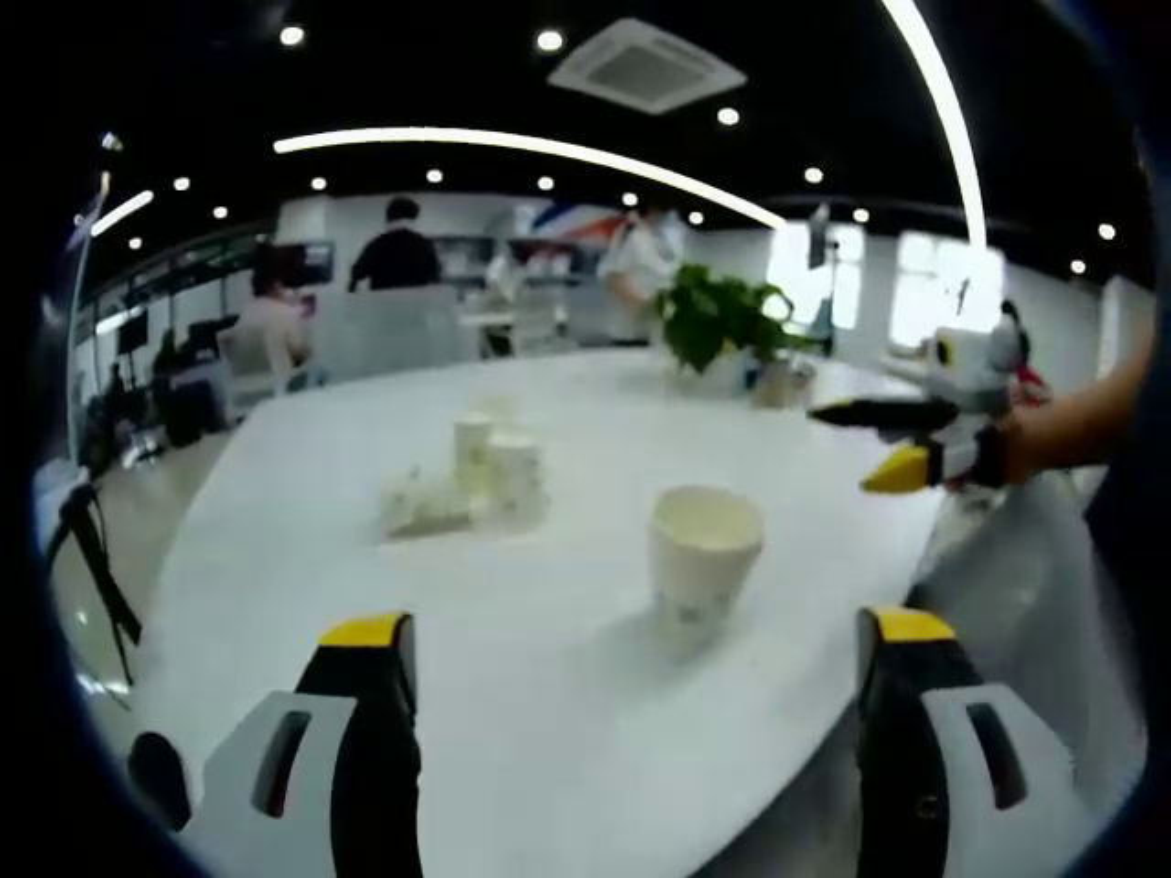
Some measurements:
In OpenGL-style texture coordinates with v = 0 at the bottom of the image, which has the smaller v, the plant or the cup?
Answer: the cup
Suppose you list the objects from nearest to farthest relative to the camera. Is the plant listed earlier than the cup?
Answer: no
